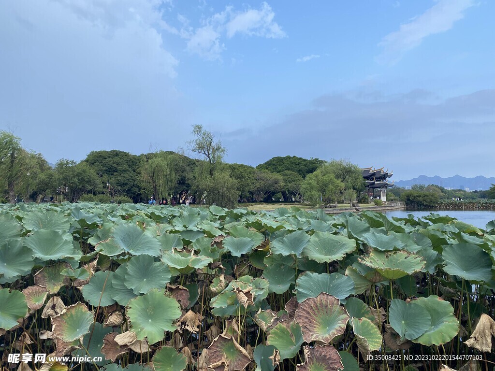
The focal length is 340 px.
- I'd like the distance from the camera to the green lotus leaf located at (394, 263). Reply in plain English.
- Maybe 2.70 metres.
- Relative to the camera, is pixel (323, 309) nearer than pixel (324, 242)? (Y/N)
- Y
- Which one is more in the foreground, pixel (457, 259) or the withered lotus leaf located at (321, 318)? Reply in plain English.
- The withered lotus leaf located at (321, 318), it seems.
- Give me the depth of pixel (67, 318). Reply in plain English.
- Estimated at 2.72 metres.
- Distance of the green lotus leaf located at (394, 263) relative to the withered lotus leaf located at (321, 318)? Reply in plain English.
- 0.79 metres
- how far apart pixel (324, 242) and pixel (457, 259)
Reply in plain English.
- It comes to 1.09 metres.
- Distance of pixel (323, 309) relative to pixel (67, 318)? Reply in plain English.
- Around 2.03 metres, point to point.
